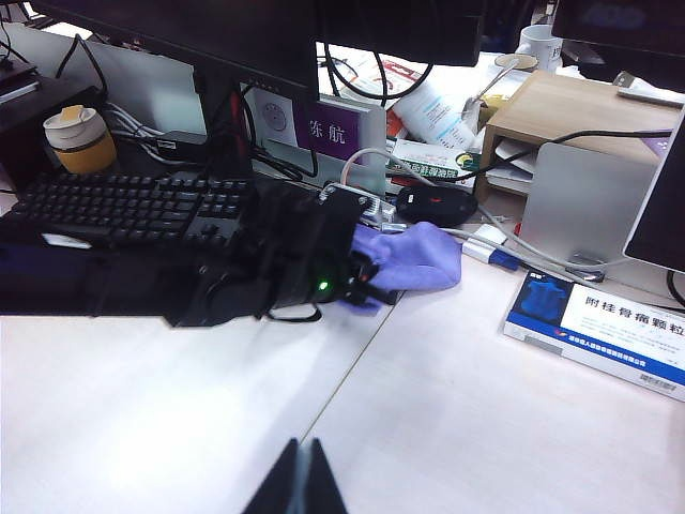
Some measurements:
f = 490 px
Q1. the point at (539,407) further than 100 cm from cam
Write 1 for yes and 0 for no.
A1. 0

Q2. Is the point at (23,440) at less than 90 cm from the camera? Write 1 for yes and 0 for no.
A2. 1

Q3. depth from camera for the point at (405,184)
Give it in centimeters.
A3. around 71.0 cm

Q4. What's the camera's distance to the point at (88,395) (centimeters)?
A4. around 51.9 cm

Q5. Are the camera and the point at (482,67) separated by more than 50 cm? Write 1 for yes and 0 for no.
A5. 1

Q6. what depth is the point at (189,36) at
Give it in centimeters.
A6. around 49.8 cm

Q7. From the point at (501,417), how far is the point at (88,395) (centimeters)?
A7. around 42.8 cm

